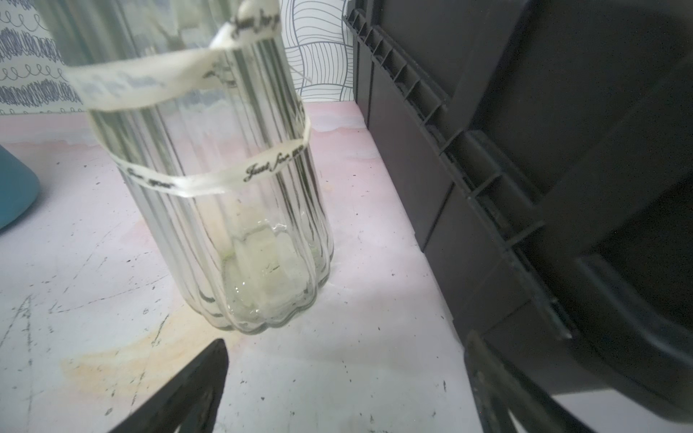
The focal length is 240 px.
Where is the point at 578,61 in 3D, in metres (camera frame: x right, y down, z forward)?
(0.074, -0.044, 0.076)

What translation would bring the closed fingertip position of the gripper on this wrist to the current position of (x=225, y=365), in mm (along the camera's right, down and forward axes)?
(-47, 6, 0)

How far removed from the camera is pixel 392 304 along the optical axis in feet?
0.589

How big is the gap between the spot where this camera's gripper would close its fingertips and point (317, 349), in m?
0.074

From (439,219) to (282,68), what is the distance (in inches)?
5.15

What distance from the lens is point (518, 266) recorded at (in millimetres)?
88

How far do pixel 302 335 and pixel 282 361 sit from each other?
1.8 centimetres

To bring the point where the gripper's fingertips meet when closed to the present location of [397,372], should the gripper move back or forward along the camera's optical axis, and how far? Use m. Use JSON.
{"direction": "forward", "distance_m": 0.057}

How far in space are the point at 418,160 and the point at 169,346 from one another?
0.208m

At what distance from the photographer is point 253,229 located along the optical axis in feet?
0.333

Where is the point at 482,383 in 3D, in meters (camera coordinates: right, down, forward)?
(0.049, 0.056, 0.084)

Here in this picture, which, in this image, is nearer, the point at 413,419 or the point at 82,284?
the point at 413,419

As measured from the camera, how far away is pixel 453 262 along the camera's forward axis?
0.158m

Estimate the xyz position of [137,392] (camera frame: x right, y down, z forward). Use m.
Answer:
(-0.120, 0.099, 0.141)

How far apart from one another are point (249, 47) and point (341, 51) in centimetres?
35.4

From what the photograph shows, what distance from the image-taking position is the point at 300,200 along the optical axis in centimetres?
11.1

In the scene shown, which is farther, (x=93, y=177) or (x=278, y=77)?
(x=93, y=177)

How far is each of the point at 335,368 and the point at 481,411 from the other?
90 mm

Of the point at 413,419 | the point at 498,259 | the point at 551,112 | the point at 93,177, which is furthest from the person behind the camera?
the point at 93,177

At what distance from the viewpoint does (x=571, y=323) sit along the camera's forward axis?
7.6cm

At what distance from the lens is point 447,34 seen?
0.142m

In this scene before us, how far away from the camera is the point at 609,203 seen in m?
0.066

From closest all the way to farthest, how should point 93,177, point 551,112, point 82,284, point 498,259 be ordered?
point 551,112 → point 498,259 → point 82,284 → point 93,177

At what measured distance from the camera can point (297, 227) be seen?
0.117 metres

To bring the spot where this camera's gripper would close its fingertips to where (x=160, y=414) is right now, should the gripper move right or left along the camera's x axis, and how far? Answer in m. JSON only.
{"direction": "left", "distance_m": 0.048}

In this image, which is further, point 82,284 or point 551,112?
point 82,284

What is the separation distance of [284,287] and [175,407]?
69 millimetres
